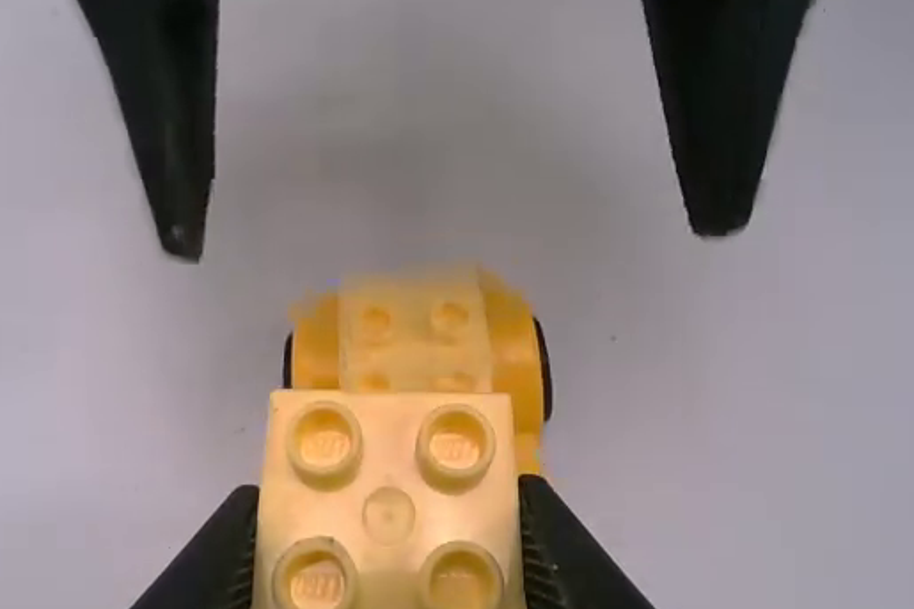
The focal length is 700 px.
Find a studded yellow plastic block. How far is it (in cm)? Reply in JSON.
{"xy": [387, 544], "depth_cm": 8.0}
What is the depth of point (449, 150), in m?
0.230
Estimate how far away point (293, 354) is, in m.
0.158
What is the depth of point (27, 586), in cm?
16.1
